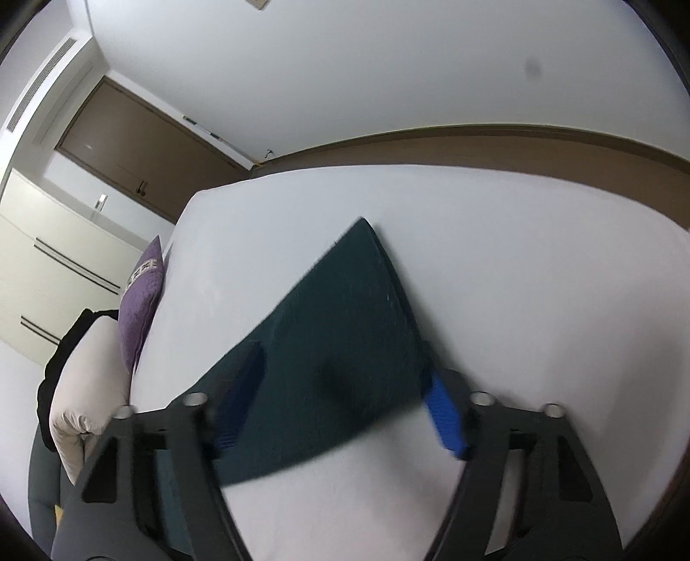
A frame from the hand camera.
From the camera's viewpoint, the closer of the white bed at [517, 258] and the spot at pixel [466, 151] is the white bed at [517, 258].
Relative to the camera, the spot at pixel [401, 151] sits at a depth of 1.369 m.
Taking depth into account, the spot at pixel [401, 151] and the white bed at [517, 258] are 1.466 m apart.
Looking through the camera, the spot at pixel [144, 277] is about 0.768 m away.
